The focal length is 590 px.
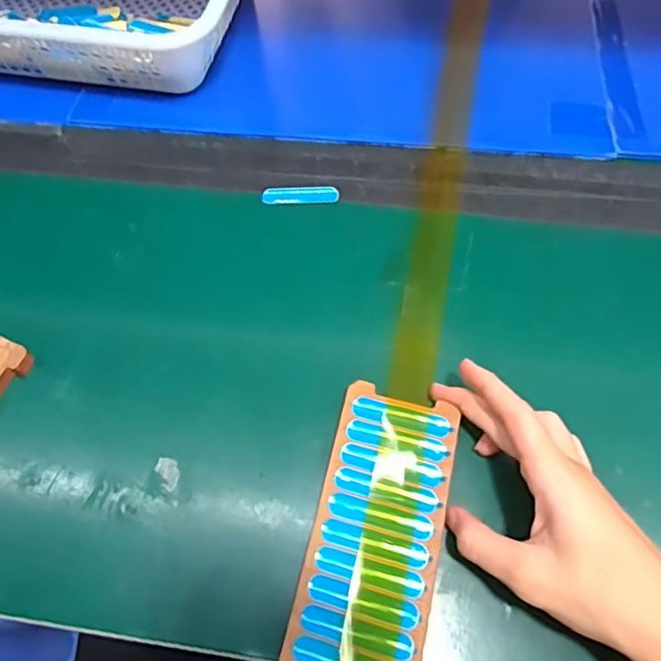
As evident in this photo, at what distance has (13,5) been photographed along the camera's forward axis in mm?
613

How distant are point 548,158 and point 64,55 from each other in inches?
17.22

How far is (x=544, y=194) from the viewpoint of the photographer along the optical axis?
483mm

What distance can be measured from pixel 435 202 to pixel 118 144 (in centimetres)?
29.3

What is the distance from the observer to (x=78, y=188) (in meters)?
0.487

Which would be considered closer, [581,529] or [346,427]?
[581,529]

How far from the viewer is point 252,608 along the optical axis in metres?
0.356

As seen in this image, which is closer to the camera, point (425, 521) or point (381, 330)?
point (425, 521)

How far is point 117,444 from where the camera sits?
0.397 meters

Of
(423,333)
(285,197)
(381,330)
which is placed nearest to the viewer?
(423,333)

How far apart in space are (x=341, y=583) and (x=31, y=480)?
0.212 m

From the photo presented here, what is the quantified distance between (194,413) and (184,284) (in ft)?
0.339

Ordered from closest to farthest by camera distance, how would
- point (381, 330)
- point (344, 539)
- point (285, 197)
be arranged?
point (344, 539) < point (381, 330) < point (285, 197)

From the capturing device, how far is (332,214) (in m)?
0.482

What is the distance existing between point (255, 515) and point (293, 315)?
0.485 ft

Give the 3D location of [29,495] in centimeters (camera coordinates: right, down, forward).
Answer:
(-19.8, 10.7, 38.0)

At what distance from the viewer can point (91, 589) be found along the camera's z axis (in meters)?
0.357

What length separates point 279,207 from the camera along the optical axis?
0.483 metres

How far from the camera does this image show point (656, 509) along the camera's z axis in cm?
38.0

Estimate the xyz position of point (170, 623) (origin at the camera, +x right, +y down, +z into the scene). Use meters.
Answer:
(-0.095, 0.169, 0.348)

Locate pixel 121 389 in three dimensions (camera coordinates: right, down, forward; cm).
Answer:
(-15.0, 4.1, 41.4)

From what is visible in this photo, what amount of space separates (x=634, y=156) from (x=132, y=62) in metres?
0.436

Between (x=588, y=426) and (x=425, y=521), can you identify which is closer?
(x=425, y=521)
